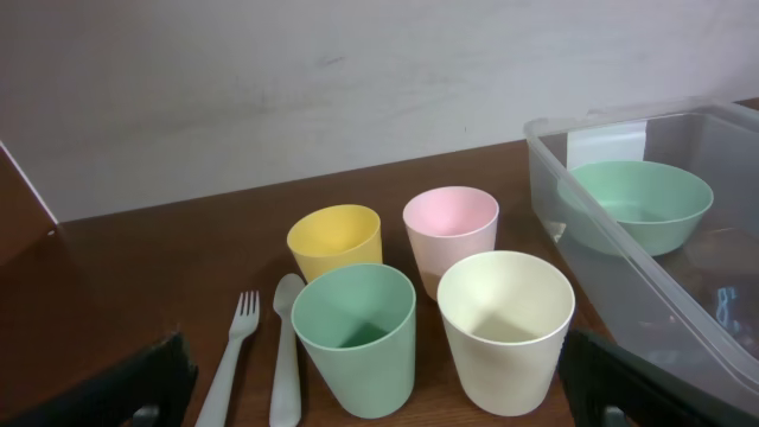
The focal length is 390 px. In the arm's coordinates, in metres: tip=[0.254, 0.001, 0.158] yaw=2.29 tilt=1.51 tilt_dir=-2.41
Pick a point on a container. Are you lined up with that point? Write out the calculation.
Container: at (617, 256)
Spot straight below the gripper: below the image
Offset right in the image ~ 0.144 m
Offset up in the image ~ 0.141 m
Image right, in the arm's axes = (cos(yaw), sin(yaw)) = (cos(2.29), sin(2.29)) = (-0.659, 0.752)
Image up, in the arm's axes = (-sin(yaw), cos(yaw)) = (-0.752, -0.659)
Move = offset right * image right + offset up * image up = 0.144 * (-0.659, 0.752) + 0.141 * (-0.752, -0.659) = (-0.201, 0.015) m
Target = tip + move = (0.254, 0.001) + (-0.201, 0.015) = (0.053, 0.016) m
Length of the move = sqrt((-0.201)**2 + 0.015**2) = 0.202 m
Lined up (within 0.02 m)? 0.202 >= 0.02, so no
